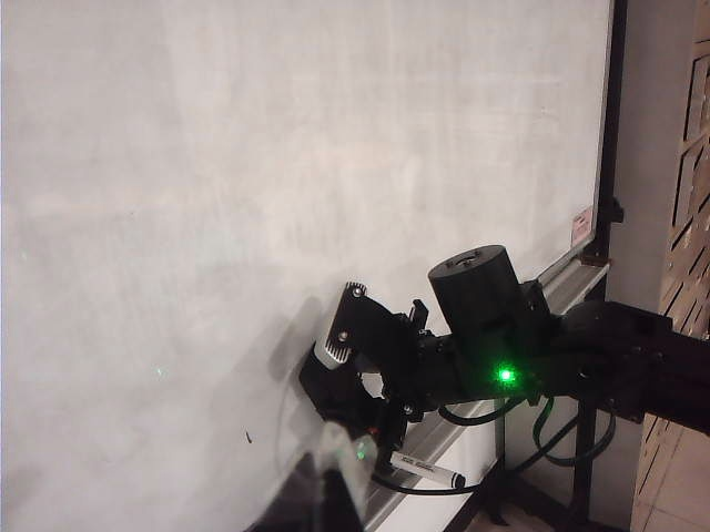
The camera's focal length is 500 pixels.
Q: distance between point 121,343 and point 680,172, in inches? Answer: Around 40.3 in.
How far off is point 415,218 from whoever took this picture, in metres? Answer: That's 0.540 m.
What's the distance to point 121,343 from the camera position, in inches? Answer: 13.0 in from the camera.
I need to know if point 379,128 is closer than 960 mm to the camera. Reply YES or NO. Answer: YES
